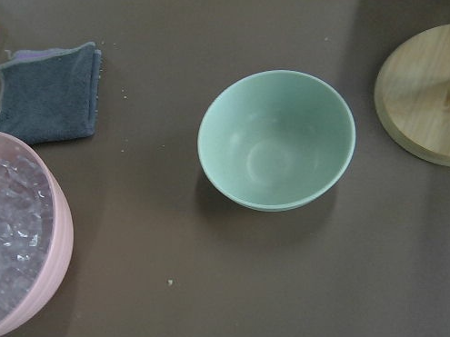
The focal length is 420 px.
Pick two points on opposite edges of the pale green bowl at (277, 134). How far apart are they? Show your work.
Real span ~ 13.3 cm
Opposite edges: (198, 140), (355, 140)
Span in the image = 355 - 198 = 157 px
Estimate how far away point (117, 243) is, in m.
0.429
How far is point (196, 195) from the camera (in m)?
0.426
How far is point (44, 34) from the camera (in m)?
0.537
